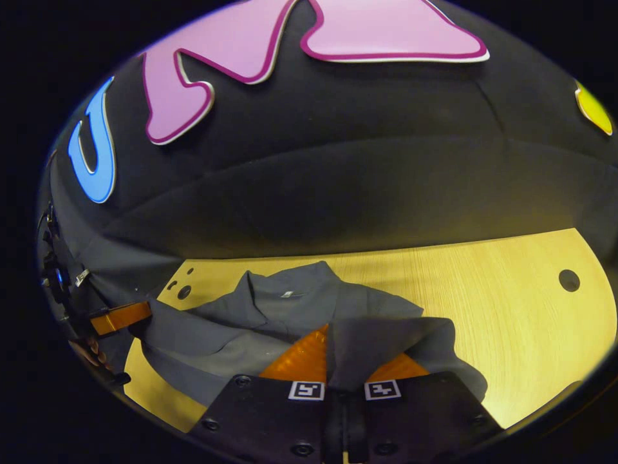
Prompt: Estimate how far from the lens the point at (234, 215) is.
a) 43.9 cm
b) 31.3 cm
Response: b

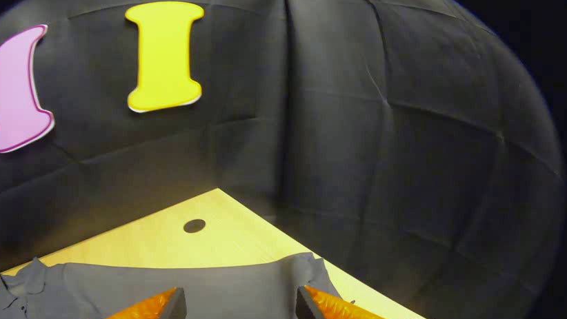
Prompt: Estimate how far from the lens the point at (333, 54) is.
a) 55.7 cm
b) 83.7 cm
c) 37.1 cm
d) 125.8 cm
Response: a

